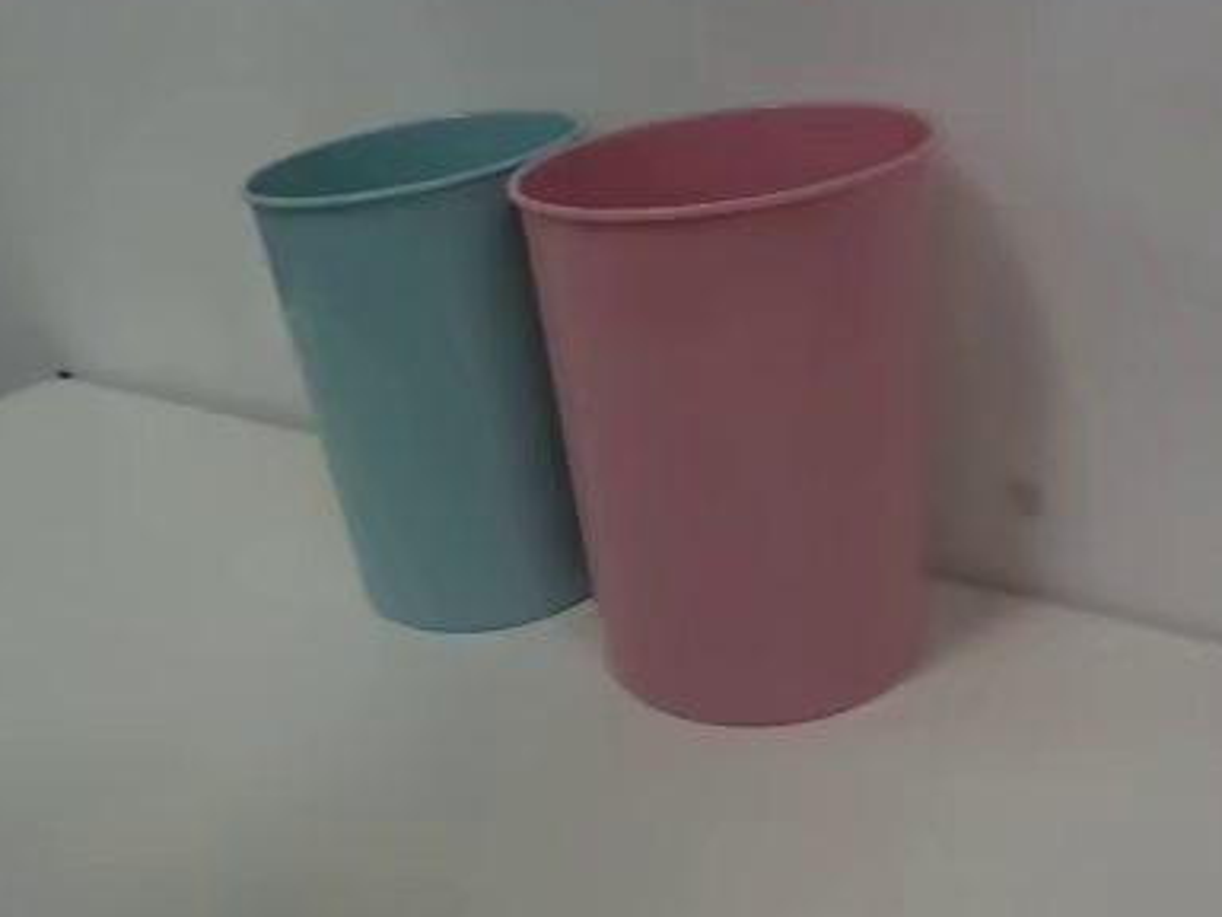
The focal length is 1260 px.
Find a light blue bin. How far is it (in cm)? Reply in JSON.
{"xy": [437, 380], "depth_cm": 56.5}
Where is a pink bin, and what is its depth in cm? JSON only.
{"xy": [755, 431], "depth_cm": 45.6}
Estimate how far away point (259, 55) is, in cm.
74.9
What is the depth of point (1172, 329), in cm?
48.4
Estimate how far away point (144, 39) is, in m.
0.813
